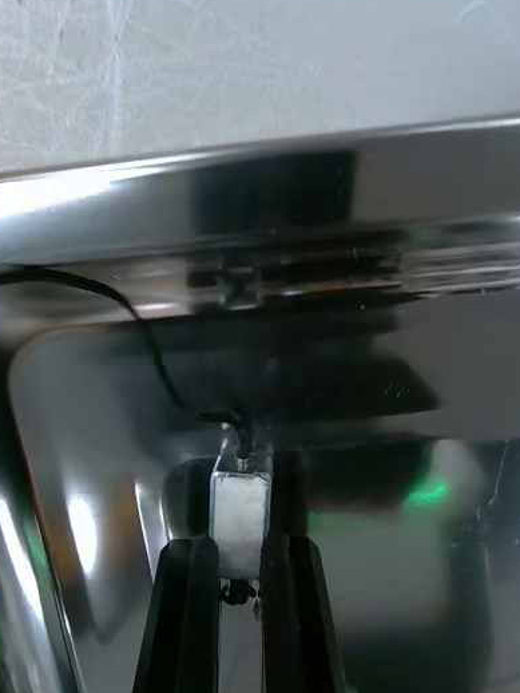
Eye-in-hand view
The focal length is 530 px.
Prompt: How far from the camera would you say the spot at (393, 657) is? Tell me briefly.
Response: Looks like 12.4 centimeters.

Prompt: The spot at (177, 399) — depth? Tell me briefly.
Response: I'd estimate 10.5 centimeters.

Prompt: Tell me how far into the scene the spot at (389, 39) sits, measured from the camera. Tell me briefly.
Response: I'd say 8.5 centimeters.

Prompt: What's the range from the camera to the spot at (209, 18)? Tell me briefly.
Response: Close to 8.5 centimeters.

